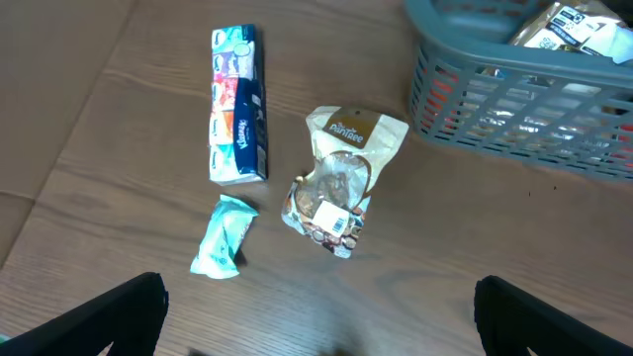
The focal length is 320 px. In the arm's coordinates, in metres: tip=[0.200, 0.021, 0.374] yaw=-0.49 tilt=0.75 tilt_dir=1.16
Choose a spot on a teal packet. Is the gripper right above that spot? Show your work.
Teal packet: pixel (233, 214)
Spot straight below the gripper: (337, 277)
Gap right in the picture ≈ -0.145 m
Gap up in the picture ≈ 0.086 m
Picture right, in the arm's axes = (cos(yaw), sin(yaw)) = (cos(-0.49), sin(-0.49)) = (0.882, -0.471)
Picture up, in the arm's axes = (-sin(yaw), cos(yaw)) = (0.471, 0.882)
Move = gap right · picture right + gap up · picture up = -0.145 · (0.882, -0.471) + 0.086 · (0.471, 0.882) = (-0.087, 0.144) m
Target = tip + move = (0.200, 0.021) + (-0.087, 0.144) = (0.113, 0.165) m
Length of the move = √((-0.087)² + 0.144²) = 0.168 m
Lined up (within 0.02 m)? 0.168 ≥ 0.02, so no
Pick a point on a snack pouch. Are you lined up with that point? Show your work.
Snack pouch: pixel (357, 134)
Spot straight below the gripper: (337, 277)
Gap right in the picture ≈ 0.031 m
Gap up in the picture ≈ 0.200 m
Picture right, in the arm's axes = (cos(yaw), sin(yaw)) = (cos(-0.49), sin(-0.49)) = (0.882, -0.471)
Picture up, in the arm's axes = (-sin(yaw), cos(yaw)) = (0.471, 0.882)
Move = gap right · picture right + gap up · picture up = 0.031 · (0.882, -0.471) + 0.200 · (0.471, 0.882) = (0.122, 0.162) m
Target = tip + move = (0.200, 0.021) + (0.122, 0.162) = (0.322, 0.183) m
Length of the move = √(0.122² + 0.162²) = 0.203 m
Lined up (within 0.02 m)? 0.203 ≥ 0.02, so no
